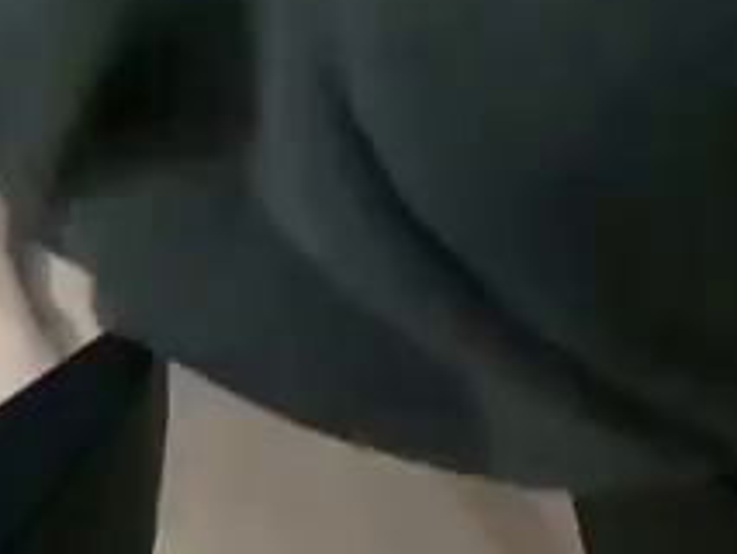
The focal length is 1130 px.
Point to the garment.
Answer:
[541,282]

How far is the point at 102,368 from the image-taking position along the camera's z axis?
90 mm

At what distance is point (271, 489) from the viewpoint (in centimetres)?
17.0

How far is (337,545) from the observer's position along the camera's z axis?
166 mm

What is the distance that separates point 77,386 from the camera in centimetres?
8.7
